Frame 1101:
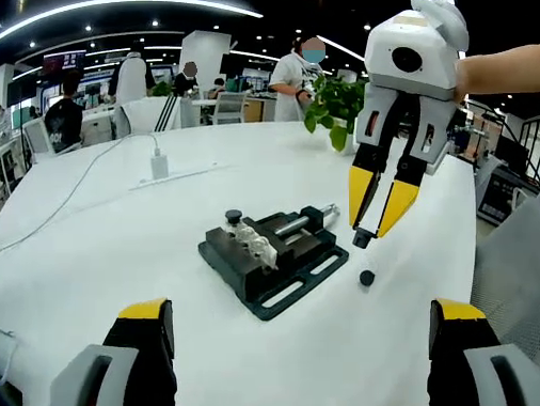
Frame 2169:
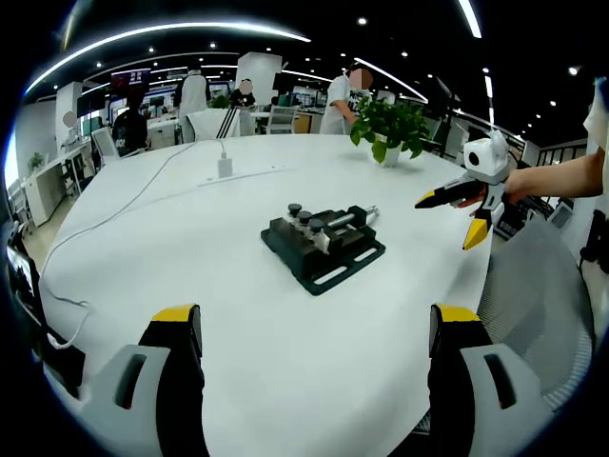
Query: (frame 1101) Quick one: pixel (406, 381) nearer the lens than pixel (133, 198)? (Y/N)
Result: Y
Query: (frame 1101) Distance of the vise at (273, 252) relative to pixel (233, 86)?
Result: Estimated: 419.0 cm.
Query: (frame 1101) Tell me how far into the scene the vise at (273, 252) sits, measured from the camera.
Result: About 21.8 cm from the camera.
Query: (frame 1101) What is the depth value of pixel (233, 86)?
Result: 372.1 cm from the camera.
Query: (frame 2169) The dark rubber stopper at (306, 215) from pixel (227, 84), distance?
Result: 610.6 cm or so.
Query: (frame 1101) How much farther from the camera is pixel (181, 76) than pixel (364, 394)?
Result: It's 341.6 cm deeper.
